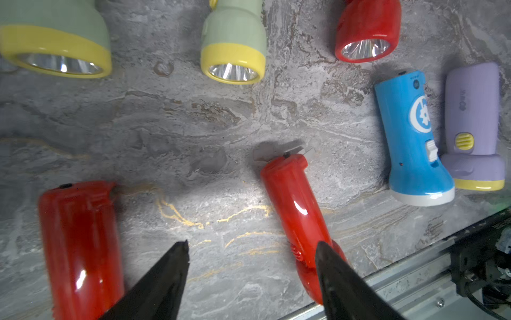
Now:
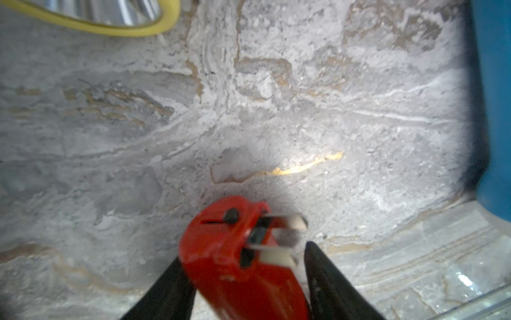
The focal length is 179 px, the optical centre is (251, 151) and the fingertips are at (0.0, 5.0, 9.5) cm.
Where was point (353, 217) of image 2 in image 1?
[325, 190]
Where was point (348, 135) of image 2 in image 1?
[322, 142]
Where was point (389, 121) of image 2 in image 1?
[342, 137]
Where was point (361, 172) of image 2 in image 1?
[329, 164]
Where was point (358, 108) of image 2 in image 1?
[327, 129]
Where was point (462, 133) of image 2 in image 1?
[379, 148]
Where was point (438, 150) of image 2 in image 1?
[368, 156]
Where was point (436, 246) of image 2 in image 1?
[372, 217]
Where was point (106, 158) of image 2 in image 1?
[203, 139]
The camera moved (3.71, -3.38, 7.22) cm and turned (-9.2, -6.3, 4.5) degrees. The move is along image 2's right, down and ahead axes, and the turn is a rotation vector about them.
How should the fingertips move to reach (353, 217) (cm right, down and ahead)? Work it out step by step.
Same point in image 1: (325, 190)
Lens distortion: small
Without the rotation = (325, 190) rotated by (9.2, 6.3, -4.5) degrees = (349, 155)
Shift in y = 155 − 217 = -62 px
Pixels from centre = 155 − 151 = 4 px
Depth = (focal length × move down − pixels from centre × move ahead) ÷ shift = (179 × (-3.38) − 4 × 7.22) ÷ (-62) = (-605.02 − 28.88) ÷ (-62) = -633.9 ÷ (-62) = 10.2 cm
Right of the camera ≈ 5.8 cm
Down from the camera ≈ 3.5 cm
From the fingertips = (right, down, depth) − fingertips = (5.8, 3.5, 10.2) − (0.0, 5.0, 9.5) = (5.8, -1.5, 0.7) cm
Between the fingers? no
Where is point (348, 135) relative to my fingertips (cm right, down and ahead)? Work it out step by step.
Same point in image 1: (322, 142)
Lens distortion: small
Without the rotation = (322, 142) rotated by (9.2, 6.3, -4.5) degrees = (346, 105)
Shift in y = 105 − 135 = -30 px
Pixels from centre = 105 − 151 = -46 px
Depth = (focal length × move down − pixels from centre × move ahead) ÷ shift = (179 × (-3.38) − (-46) × 7.22) ÷ (-30) = (-605.02 − (-332.12)) ÷ (-30) = -272.9 ÷ (-30) = 9.1 cm
Right of the camera = (x − centre x) × depth ÷ focal length = (348 − 251) × 9.1 ÷ 179 = 4.9 cm
Down from the camera = (y − centre y) × depth ÷ focal length = (135 − 151) × 9.1 ÷ 179 = -0.8 cm
From the fingertips = (right, down, depth) − fingertips = (4.9, -0.8, 9.1) − (0.0, 5.0, 9.5) = (4.9, -5.8, -0.4) cm
Between the fingers? no
